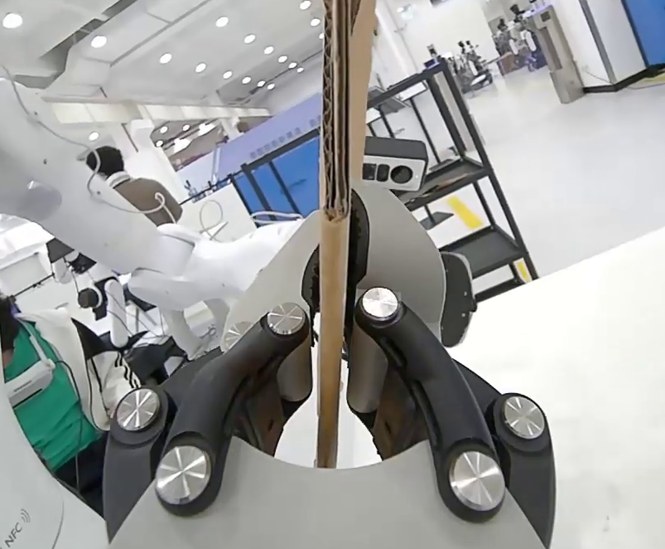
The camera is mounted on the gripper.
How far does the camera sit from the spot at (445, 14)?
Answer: Approximately 4.77m
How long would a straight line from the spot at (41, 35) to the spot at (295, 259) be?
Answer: Approximately 5.55m
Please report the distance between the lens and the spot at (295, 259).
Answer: Approximately 0.11m
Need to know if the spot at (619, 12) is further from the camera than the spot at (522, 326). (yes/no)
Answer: Yes
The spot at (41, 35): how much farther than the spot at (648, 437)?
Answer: Approximately 3.55m
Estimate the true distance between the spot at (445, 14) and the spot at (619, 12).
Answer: Approximately 2.29m
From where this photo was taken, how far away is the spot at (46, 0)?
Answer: Approximately 3.50m
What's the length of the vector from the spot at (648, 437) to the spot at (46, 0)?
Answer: Approximately 5.25m
